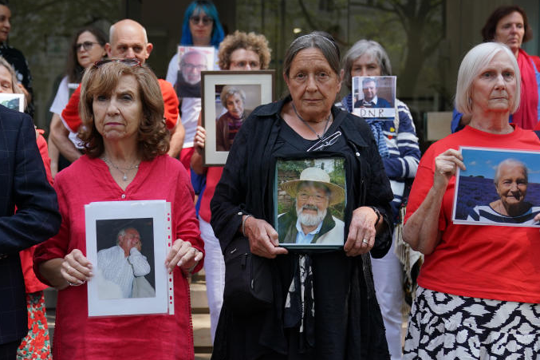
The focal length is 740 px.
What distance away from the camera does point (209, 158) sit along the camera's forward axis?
13.4 feet

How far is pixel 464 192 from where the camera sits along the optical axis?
3237 mm

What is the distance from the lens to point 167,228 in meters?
3.02

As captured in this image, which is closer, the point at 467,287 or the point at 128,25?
the point at 467,287

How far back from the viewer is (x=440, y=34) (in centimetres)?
847

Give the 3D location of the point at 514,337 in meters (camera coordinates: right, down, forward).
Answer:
(1.08, 0.69, 3.28)

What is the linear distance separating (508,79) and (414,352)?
4.41 ft

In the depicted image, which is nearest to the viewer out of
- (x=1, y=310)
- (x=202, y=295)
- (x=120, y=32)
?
(x=1, y=310)

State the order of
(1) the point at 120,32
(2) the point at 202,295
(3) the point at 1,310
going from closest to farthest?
(3) the point at 1,310 → (1) the point at 120,32 → (2) the point at 202,295

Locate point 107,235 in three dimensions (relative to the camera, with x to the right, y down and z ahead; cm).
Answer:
(-66, 23, 297)

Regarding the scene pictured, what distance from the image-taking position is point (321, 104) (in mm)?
3202

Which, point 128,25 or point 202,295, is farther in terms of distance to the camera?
point 202,295

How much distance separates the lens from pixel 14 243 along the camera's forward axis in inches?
112

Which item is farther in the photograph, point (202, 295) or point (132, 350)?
point (202, 295)

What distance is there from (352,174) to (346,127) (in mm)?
233

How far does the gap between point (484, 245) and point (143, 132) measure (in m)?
1.60

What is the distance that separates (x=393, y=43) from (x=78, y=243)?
6066mm

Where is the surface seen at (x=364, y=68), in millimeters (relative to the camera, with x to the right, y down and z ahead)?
(598, -704, 4662)

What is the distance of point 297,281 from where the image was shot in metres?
3.09

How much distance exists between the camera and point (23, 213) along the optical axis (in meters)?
2.91

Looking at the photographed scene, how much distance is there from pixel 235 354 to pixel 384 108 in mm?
1890

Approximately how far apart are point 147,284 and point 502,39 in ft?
12.6

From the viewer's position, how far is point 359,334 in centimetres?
311
